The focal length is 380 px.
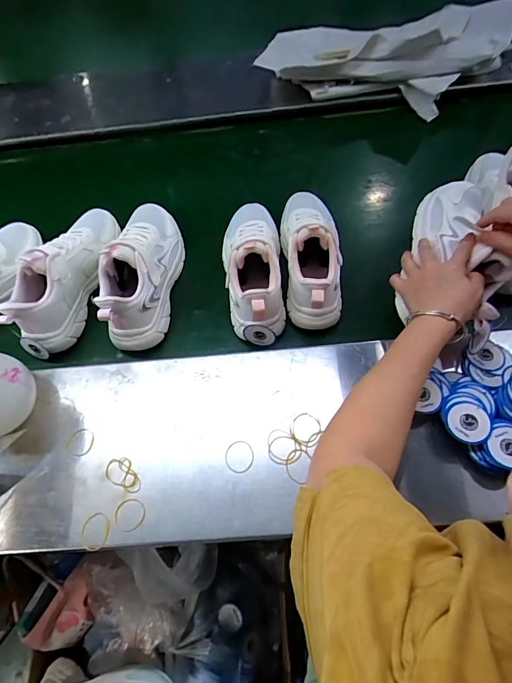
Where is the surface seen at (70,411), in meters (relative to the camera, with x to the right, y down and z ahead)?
(-0.253, 0.095, 0.524)

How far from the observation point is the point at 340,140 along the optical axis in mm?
821

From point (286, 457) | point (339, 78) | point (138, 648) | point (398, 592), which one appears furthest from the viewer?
point (339, 78)

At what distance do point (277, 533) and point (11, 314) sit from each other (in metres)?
0.443

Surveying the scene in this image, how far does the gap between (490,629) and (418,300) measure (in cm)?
37.1

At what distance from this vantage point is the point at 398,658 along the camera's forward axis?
0.451 ft

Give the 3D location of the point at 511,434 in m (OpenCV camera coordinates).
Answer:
(0.282, 0.102, 0.423)

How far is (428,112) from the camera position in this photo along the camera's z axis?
29.58 inches

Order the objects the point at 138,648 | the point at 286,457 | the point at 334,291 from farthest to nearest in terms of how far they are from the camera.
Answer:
the point at 138,648 > the point at 334,291 > the point at 286,457

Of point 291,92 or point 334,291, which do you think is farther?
point 291,92

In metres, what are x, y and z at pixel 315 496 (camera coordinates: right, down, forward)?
(0.045, 0.117, 0.290)

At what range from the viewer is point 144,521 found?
44.1 cm

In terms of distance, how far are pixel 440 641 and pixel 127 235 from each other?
1.969ft

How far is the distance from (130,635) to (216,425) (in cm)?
46.9

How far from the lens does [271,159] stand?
2.556ft

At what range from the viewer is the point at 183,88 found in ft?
2.851

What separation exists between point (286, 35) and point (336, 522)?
952 millimetres

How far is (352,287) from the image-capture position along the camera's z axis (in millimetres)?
608

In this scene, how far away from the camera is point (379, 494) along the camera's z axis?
26.7 centimetres

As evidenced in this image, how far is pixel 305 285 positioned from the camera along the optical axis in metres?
0.503

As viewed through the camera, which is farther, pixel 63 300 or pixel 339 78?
pixel 339 78

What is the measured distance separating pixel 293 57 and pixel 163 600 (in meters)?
1.154
